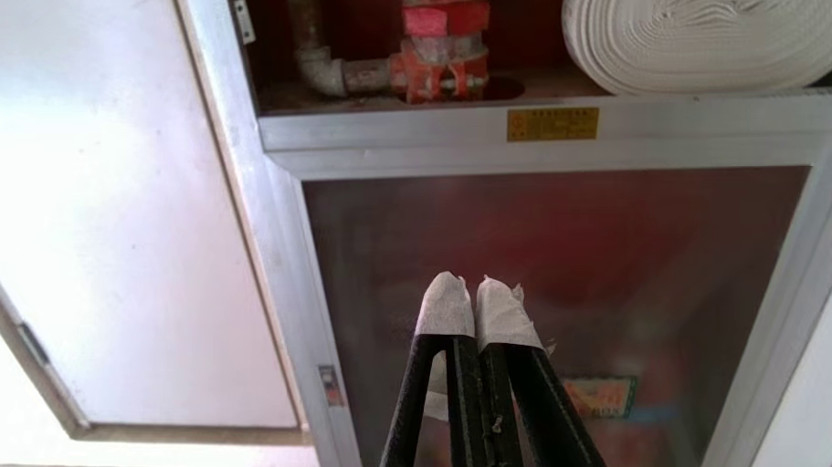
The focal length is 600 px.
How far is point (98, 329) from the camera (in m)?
1.166
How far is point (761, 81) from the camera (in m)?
0.598
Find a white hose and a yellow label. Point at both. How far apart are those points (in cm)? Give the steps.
White hose: at (659, 42), depth ≈ 59.5 cm
Yellow label: at (553, 124), depth ≈ 62.0 cm
Offset in the image plane ≈ 12.7 cm
Depth offset = 62.0 - 59.5 = 2.5 cm
Total distance = sqrt(offset in the image plane^2 + depth offset^2) = sqrt(12.7^2 + 2.5^2) = 12.9 cm
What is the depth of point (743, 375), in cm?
80.9
